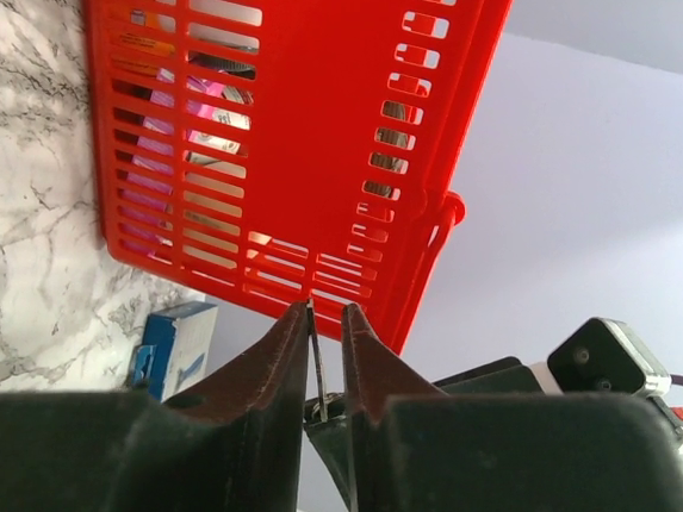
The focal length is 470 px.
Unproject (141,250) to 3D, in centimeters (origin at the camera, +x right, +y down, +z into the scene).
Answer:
(-15.3, -0.4, 35.6)

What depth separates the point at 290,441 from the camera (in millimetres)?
98

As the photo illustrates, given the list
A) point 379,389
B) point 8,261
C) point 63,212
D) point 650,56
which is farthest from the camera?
point 650,56

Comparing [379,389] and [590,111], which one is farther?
[590,111]

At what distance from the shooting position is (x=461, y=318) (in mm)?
788

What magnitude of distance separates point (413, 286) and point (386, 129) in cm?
10.2

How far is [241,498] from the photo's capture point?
0.199 ft

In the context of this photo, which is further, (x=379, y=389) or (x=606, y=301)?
(x=606, y=301)

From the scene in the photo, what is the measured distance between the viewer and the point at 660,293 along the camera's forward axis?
784 millimetres

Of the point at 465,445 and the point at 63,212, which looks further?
the point at 63,212

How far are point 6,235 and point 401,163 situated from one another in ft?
0.779

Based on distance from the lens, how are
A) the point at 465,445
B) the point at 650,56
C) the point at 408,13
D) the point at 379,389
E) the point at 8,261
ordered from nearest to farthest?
1. the point at 465,445
2. the point at 379,389
3. the point at 408,13
4. the point at 8,261
5. the point at 650,56

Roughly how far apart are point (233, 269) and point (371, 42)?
0.182 m

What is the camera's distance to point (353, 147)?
278mm

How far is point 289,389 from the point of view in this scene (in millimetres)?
95

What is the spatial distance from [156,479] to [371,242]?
272 mm

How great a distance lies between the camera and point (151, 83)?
28.0 cm

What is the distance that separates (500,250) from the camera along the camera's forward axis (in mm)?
795

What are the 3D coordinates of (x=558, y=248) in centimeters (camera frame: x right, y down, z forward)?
(37.2, -1.3, 79.5)

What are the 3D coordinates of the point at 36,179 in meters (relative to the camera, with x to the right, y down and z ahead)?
(-0.177, -0.045, 0.269)

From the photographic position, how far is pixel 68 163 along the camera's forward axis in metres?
0.297

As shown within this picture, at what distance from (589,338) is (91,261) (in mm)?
341

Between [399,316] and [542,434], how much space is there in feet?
0.957
